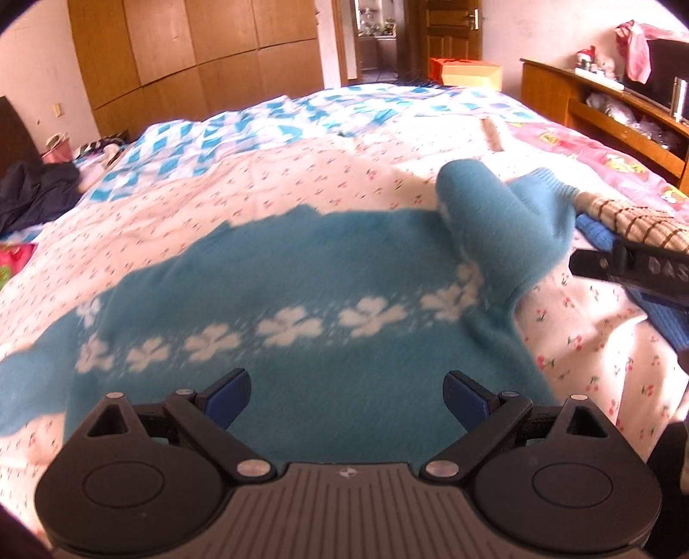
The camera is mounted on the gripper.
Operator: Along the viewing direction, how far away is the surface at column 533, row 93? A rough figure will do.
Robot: Around 108 centimeters.
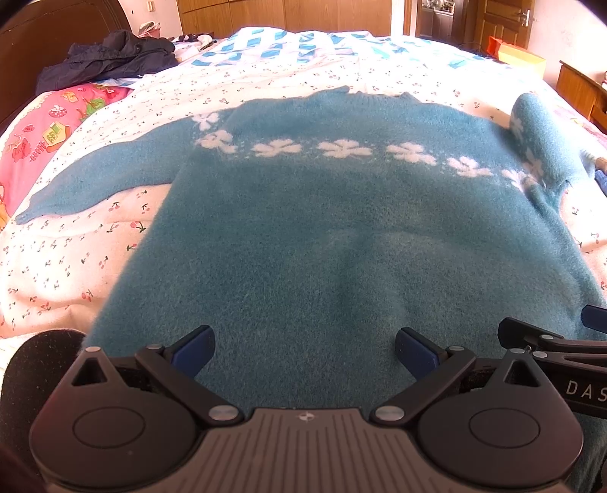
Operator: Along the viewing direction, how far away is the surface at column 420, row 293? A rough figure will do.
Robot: Around 17 centimeters.
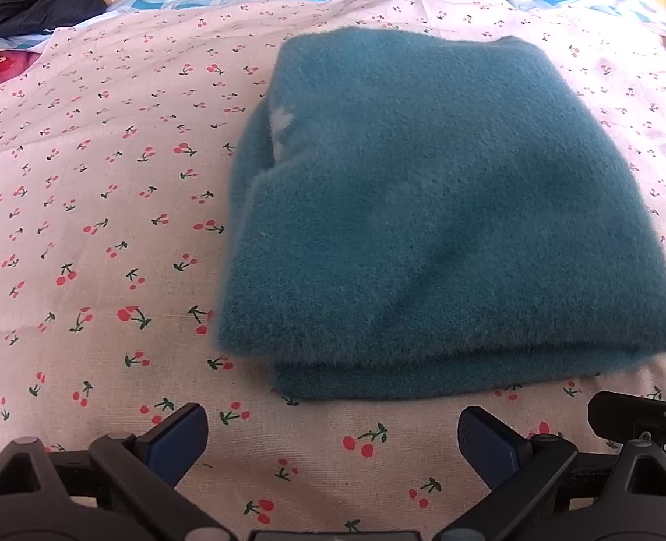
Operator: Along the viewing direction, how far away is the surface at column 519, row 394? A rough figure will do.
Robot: Around 17 centimeters.
